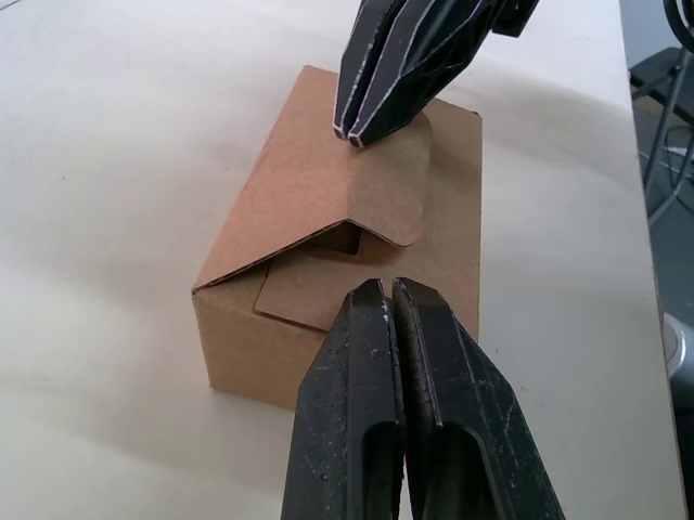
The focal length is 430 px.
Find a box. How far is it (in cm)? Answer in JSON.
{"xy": [329, 216], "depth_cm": 9.7}
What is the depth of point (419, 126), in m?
0.13
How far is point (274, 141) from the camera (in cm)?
12.1
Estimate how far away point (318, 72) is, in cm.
14.5
